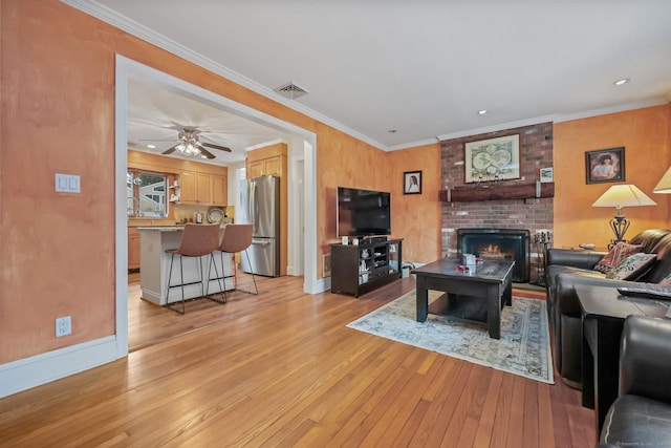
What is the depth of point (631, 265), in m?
1.976
